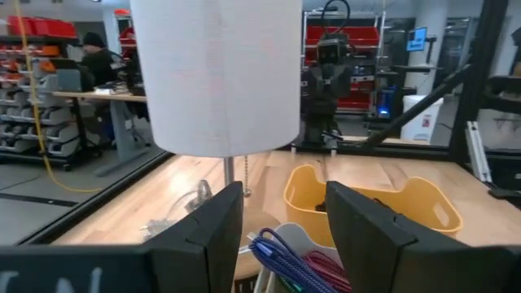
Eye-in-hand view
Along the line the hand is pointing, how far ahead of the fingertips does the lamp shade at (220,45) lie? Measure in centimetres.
11.7 cm
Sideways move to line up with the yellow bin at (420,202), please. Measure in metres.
0.222 m to the right
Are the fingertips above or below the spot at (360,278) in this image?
above
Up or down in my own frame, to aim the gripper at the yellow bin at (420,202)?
down
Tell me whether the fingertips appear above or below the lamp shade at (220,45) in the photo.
below
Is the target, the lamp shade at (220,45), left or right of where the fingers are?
left
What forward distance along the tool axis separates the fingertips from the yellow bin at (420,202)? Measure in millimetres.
241 mm
